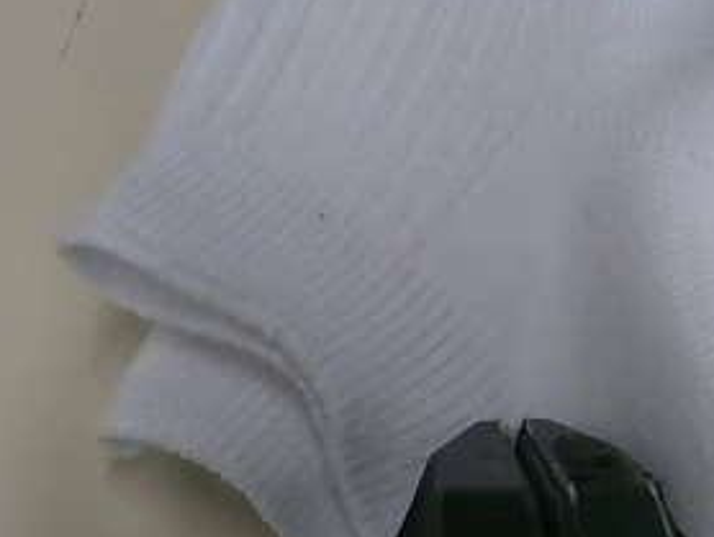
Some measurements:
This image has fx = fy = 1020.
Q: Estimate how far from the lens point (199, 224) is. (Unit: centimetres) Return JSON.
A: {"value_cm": 10.1}
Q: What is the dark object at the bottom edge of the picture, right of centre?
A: It looks like the black tips of your own gripper.
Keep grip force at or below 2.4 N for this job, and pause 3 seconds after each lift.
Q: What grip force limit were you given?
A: My grip force limit is 2.4 N.
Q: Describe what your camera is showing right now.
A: A close, slightly blurry view shows a white ribbed knit item with folded edges lying on a beige surface, with black gripper tips at the bottom of the frame.
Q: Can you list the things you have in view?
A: I can see white ribbed fabric, a plain beige surface and the black tips of my gripper.
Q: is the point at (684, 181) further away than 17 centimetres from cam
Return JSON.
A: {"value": false}
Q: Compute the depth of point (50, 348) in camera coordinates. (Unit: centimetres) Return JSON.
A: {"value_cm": 12.1}
